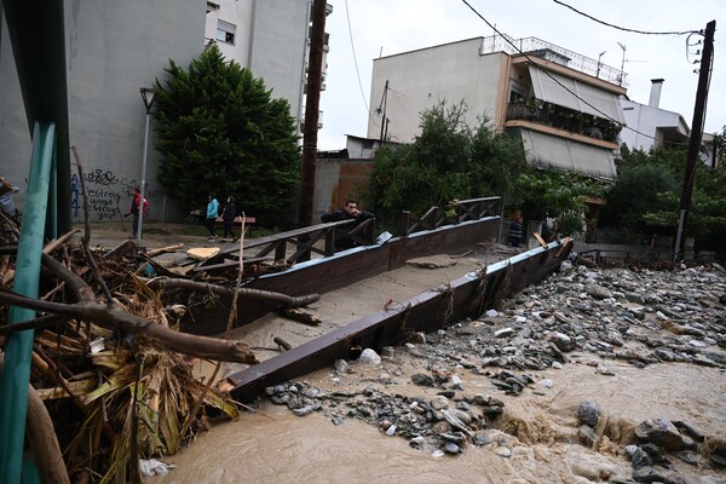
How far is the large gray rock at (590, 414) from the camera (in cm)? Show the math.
Opposite edges: (589, 401), (589, 427)
True size ≈ 23.1 cm
Size in pixels = 427 - 401 = 26 px
Focal length ≈ 510 px
Distance = focal length × true size / size in pixels = 510 × 23.1 / 26 = 453.1 cm
